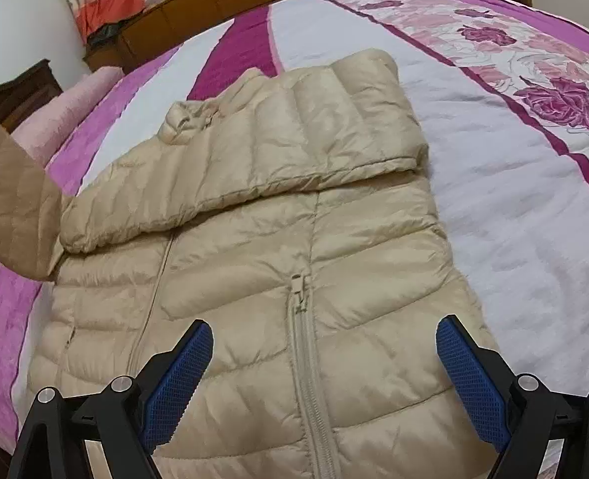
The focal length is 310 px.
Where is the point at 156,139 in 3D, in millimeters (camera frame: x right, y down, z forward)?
(-208, -147, 401)

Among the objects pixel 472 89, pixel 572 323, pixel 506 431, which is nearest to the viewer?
pixel 506 431

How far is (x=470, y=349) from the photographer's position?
0.266 feet

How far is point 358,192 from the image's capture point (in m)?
0.20

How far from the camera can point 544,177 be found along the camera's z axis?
167 millimetres

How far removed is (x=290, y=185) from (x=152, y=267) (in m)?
0.14

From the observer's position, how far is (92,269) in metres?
0.28

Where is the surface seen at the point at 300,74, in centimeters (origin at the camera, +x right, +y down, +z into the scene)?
(0.3, -20.0, 33.0)

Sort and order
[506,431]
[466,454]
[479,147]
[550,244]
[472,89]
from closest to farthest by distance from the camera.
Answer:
[506,431], [466,454], [550,244], [479,147], [472,89]

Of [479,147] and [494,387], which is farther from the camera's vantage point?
[479,147]

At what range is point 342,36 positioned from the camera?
0.46 m

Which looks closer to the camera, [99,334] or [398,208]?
[398,208]

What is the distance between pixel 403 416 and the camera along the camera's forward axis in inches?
4.18

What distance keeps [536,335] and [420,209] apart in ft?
0.34

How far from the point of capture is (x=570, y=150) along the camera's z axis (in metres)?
0.17

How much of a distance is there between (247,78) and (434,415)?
1.350ft

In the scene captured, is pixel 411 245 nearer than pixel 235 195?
Yes

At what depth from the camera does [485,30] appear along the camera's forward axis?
1.104ft

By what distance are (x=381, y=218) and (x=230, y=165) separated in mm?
140

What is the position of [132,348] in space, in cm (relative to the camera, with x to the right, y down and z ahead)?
(-11.8, 7.8, 18.6)

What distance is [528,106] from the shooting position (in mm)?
213

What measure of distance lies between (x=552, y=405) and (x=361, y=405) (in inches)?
3.31

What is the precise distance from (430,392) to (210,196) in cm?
20.9
